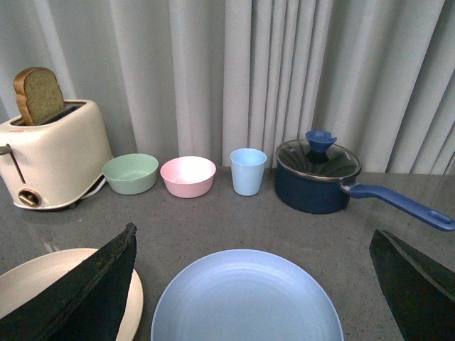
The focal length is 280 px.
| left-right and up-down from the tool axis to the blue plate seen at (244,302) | 1 cm to the right, then 27 cm down |
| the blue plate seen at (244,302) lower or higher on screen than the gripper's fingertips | lower |
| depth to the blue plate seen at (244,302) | 38 cm |
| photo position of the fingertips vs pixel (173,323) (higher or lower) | higher |
